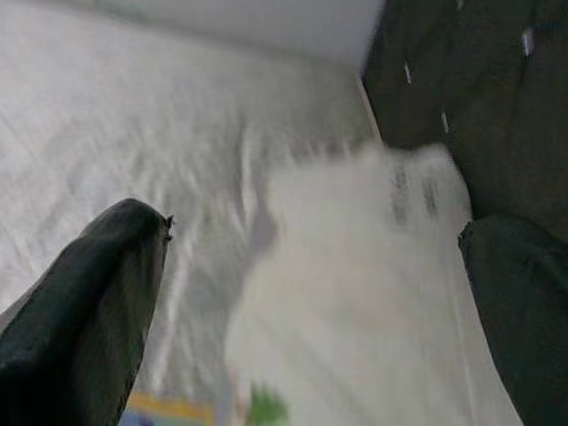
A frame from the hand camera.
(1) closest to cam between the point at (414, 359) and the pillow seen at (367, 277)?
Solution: The point at (414, 359).
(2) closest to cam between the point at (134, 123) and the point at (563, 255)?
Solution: The point at (563, 255).
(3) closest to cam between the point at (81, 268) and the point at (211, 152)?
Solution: The point at (81, 268).
